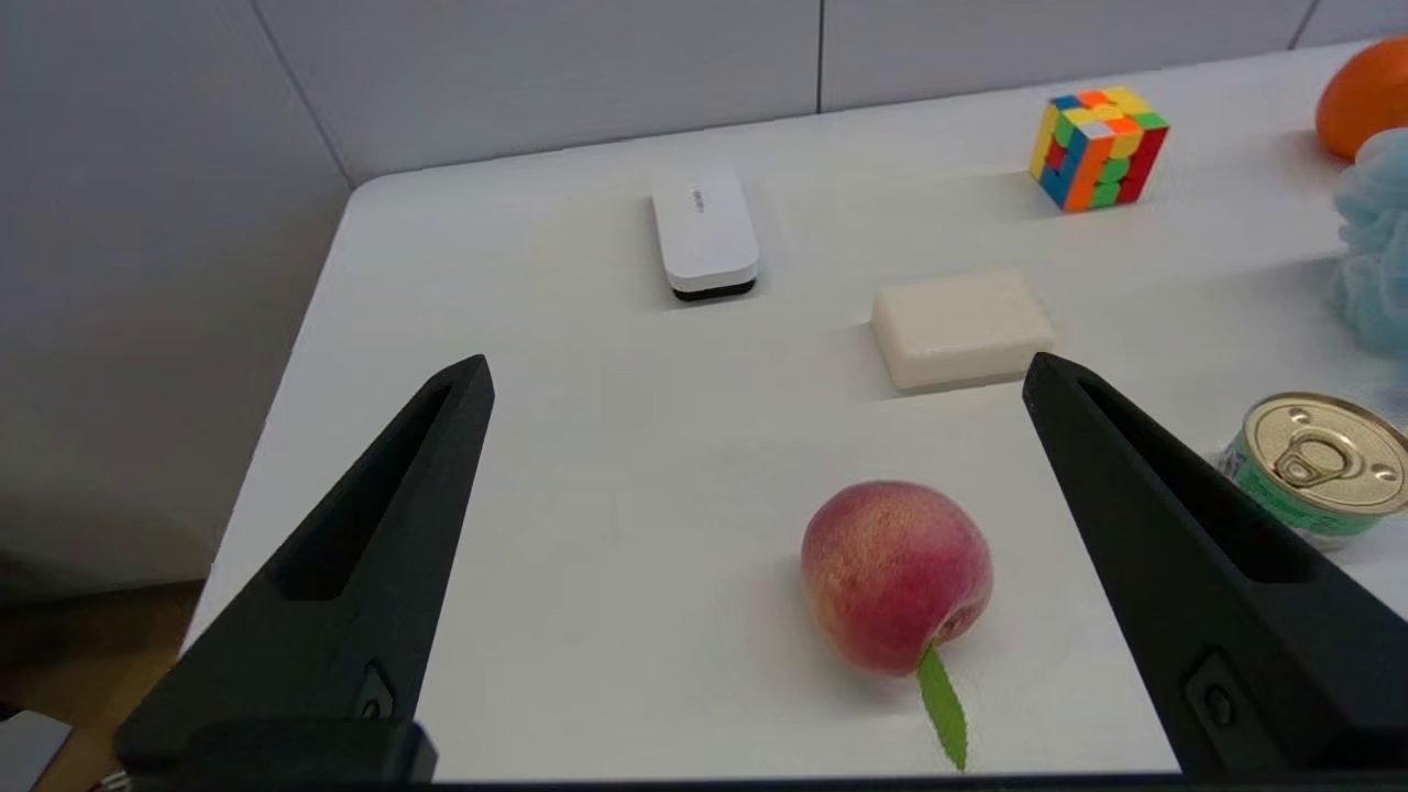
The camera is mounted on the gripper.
Input: Does the pink-red fruit measure less than 35 mm from side to side? Return JSON.
Output: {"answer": false}
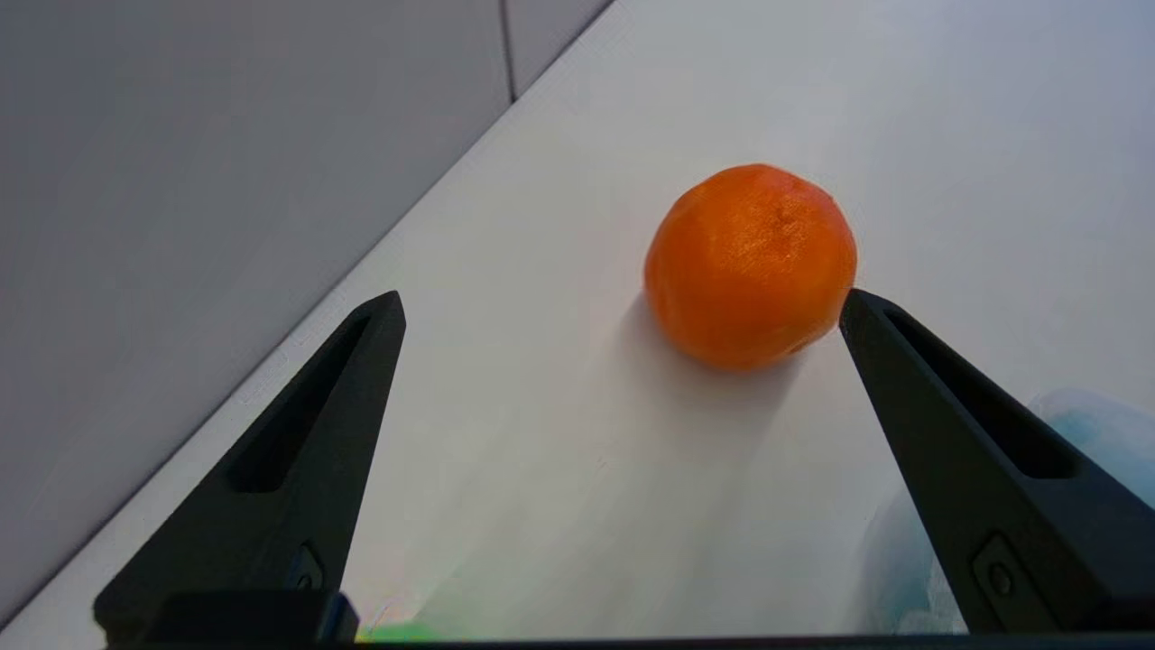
Input: Does the orange measure less than 30 mm from side to side? Return JSON.
Output: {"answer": false}
